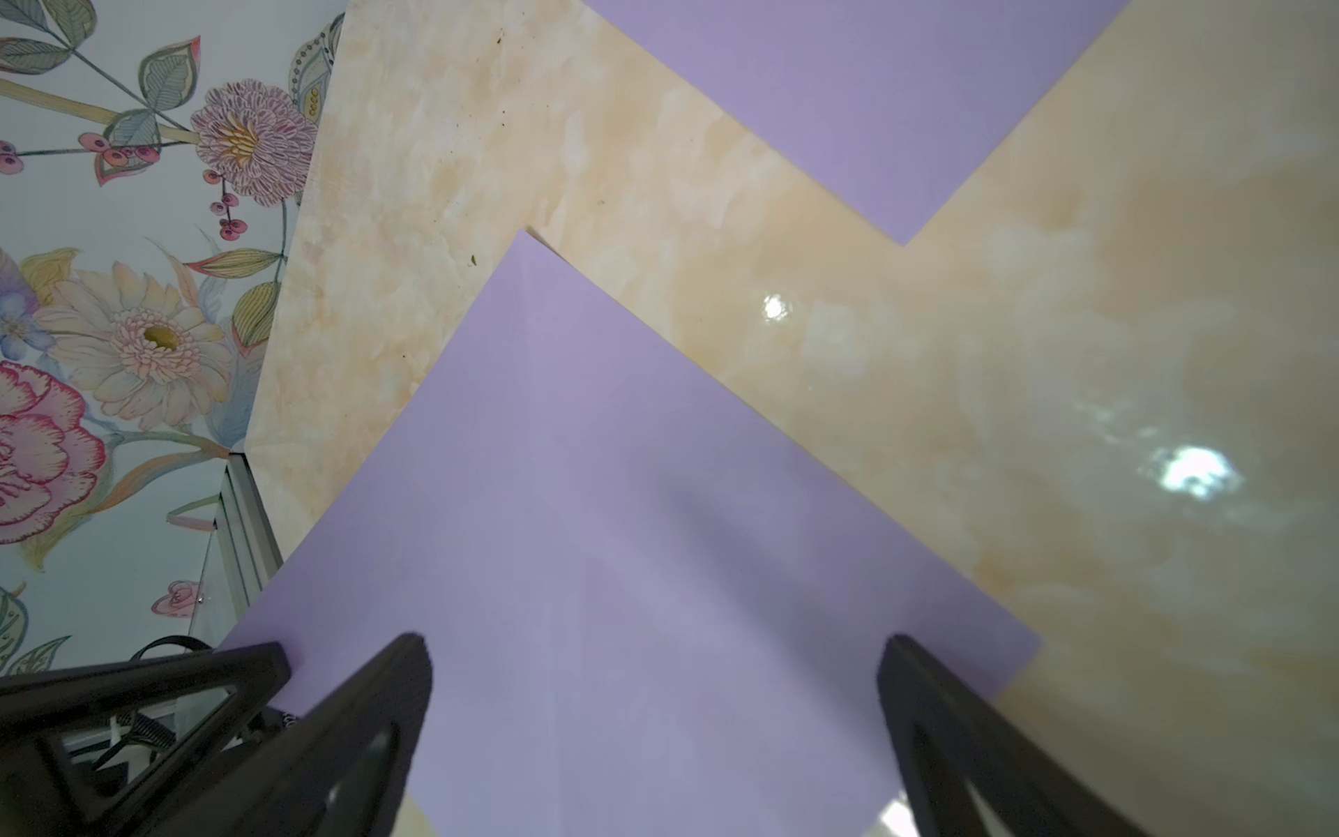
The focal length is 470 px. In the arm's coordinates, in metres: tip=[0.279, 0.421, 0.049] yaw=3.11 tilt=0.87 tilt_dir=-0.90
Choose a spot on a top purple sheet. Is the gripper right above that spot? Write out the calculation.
Top purple sheet: at (886, 91)
Spot straight below the gripper: (736, 631)
Gap right in the image ≈ 0.043 m
Gap up in the image ≈ 0.122 m
Image right, in the arm's axes = (cos(yaw), sin(yaw)) = (cos(3.11), sin(3.11)) = (-1.000, 0.032)
Image up, in the arm's axes = (-sin(yaw), cos(yaw)) = (-0.032, -1.000)
Move = gap right × image right + gap up × image up = 0.043 × (-1.000, 0.032) + 0.122 × (-0.032, -1.000) = (-0.047, -0.121) m
Target = tip + move = (0.279, 0.421) + (-0.047, -0.121) = (0.232, 0.300) m
Distance to move = √((-0.047)² + (-0.121)²) = 0.130 m
Lined up (within 0.02 m)? 0.130 ≥ 0.02, so no
